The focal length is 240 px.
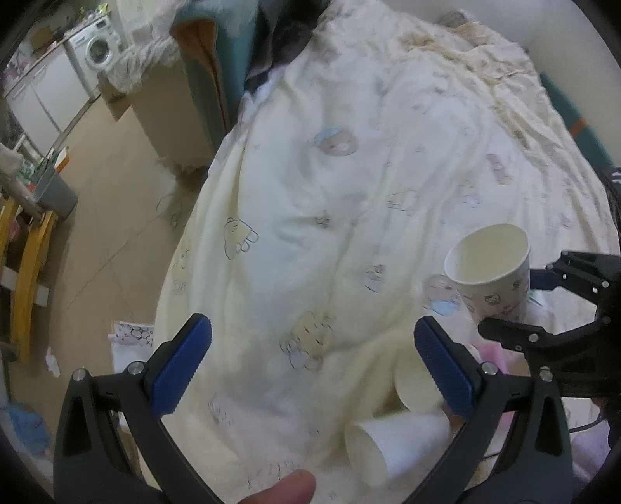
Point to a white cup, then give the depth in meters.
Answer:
[392, 446], 0.125 meters

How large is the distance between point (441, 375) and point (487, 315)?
4.36 inches

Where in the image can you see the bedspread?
(330, 193)

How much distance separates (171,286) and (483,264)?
0.287 meters

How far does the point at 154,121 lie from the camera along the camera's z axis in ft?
1.725

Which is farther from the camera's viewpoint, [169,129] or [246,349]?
[169,129]

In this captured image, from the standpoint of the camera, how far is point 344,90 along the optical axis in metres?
0.300

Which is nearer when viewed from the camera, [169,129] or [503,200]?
[503,200]

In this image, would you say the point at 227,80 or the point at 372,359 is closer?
the point at 372,359

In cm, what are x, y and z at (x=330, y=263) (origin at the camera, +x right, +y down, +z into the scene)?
(1.8, 1.4, 23.1)

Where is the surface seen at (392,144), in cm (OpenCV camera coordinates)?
(11.5, -14.9, 30.5)

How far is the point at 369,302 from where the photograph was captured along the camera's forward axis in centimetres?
23.3

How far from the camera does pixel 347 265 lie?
0.781 feet

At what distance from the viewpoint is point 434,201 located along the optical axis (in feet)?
0.937

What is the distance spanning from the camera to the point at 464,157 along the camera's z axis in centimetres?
32.2

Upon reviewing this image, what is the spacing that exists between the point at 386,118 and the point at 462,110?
0.852ft

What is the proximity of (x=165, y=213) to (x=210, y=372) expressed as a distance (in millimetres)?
825

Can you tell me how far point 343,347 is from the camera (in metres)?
0.216

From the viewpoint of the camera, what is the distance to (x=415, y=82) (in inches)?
15.01
